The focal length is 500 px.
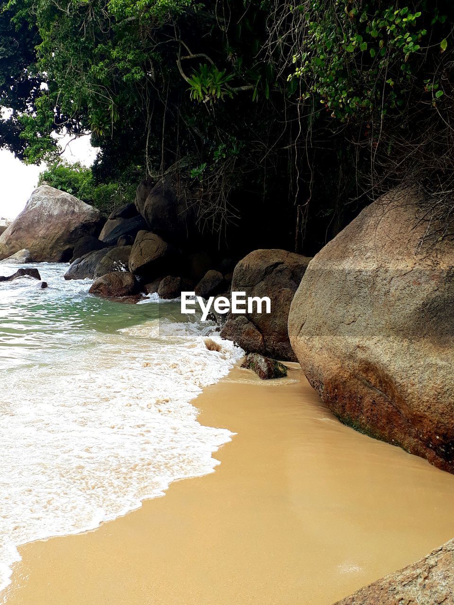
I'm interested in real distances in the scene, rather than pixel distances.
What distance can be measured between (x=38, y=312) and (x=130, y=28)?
5.95 meters

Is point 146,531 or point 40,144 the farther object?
point 40,144

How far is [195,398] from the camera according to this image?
16.9 ft

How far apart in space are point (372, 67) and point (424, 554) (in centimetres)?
440

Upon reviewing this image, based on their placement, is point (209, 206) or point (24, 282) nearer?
point (209, 206)

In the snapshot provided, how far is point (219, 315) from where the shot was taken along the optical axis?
9500 millimetres

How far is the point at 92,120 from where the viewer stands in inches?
388

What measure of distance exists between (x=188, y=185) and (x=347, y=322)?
8.42 meters

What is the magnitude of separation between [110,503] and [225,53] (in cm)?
717

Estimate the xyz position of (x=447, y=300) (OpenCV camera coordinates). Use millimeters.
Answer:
(1700, -16, 3846)

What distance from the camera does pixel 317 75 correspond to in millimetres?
5551

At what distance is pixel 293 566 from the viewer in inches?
94.8

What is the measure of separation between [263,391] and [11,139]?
18059 millimetres

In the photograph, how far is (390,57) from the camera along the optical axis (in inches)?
185

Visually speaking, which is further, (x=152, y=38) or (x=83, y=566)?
(x=152, y=38)

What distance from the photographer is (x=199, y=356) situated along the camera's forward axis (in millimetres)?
6820

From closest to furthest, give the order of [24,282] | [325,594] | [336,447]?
1. [325,594]
2. [336,447]
3. [24,282]

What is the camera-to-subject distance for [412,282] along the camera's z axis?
4070 mm

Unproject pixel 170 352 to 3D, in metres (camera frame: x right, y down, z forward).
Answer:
(-0.79, 0.71, 7.00)

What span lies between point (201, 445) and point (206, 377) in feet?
6.71

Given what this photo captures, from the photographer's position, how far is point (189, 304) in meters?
12.0

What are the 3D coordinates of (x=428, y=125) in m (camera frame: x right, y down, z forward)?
(1.92, -1.69, 4.76)

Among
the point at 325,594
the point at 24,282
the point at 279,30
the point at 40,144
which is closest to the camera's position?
the point at 325,594
